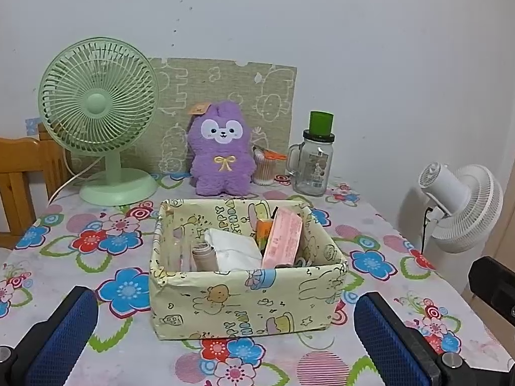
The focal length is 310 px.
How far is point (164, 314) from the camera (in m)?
0.286
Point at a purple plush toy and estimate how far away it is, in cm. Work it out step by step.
Location: (222, 149)
Endpoints: (193, 152), (251, 147)
Span in the image = sqrt((251 - 193)**2 + (152 - 147)**2) = 58 px
Real span ~ 12.8 cm
Depth = focal length * real span / span in the image = 310 * 12.8 / 58 = 68.4 cm
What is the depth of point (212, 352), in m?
0.300
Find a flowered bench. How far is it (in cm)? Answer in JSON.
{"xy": [131, 378], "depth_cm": 26.0}
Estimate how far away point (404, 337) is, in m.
0.075
